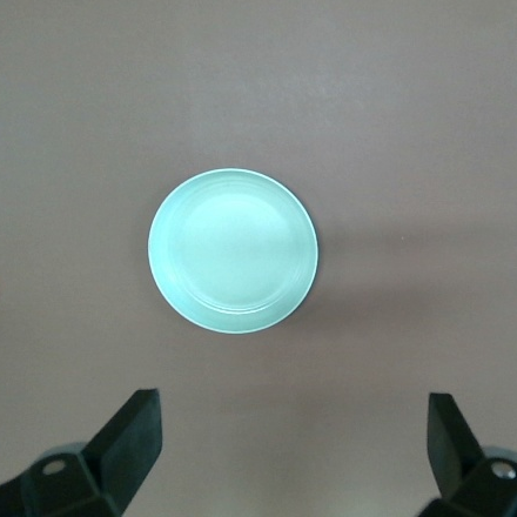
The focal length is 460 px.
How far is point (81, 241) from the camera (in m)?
0.552
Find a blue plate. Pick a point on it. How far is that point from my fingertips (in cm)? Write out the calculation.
Where the fingertips would meet: at (298, 402), depth ~ 16.4 cm
Blue plate: at (233, 241), depth ~ 55.1 cm
Ahead = object depth - fingertip depth = 55.1 - 16.4 = 38.7 cm
Right of the fingertips ~ -10.4 cm
Down from the fingertips ~ -5.4 cm
Total distance = sqrt(ahead**2 + right**2 + down**2) = sqrt(38.7**2 + (-10.4)**2 + (-5.4)**2) = 40.4 cm
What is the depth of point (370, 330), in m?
0.577
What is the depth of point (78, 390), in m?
0.585
